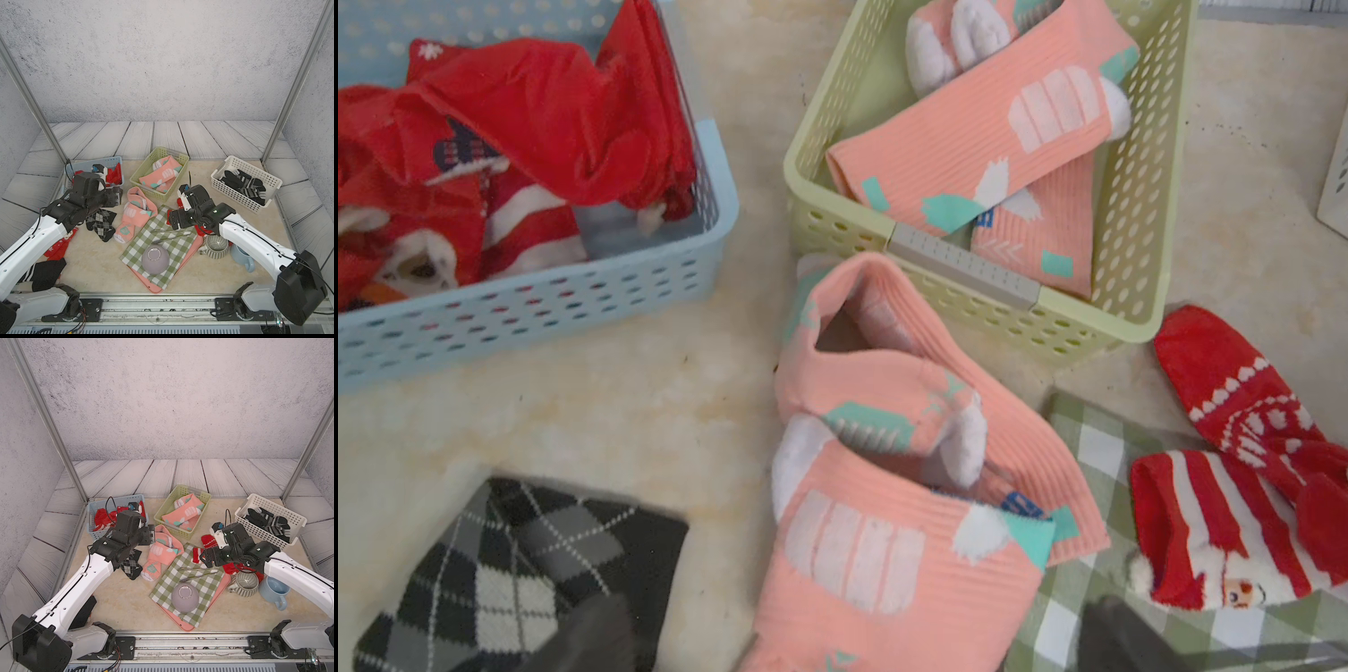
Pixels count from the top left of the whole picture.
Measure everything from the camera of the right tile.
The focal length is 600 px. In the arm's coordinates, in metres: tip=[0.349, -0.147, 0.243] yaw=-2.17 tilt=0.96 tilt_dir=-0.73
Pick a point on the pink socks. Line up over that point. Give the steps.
Pink socks: pixel (887, 544)
Going straight down, the gripper lands at: (754, 610)
Offset right in the picture ≈ 0.052 m
Offset up in the picture ≈ 0.023 m
Picture right, in the arm's axes = (cos(yaw), sin(yaw)) = (cos(-2.17), sin(-2.17)) = (-0.564, -0.826)
Picture up, in the arm's axes = (-sin(yaw), cos(yaw)) = (0.826, -0.564)
Move = offset right × picture right + offset up × picture up = 0.052 × (-0.564, -0.826) + 0.023 × (0.826, -0.564) = (-0.010, -0.056) m
Target = tip + move = (0.349, -0.147) + (-0.010, -0.056) = (0.339, -0.203) m
Length of the move = √((-0.010)² + (-0.056)²) = 0.057 m
Lined up before the move (within 0.02 m)? 0.057 ≥ 0.02, so no
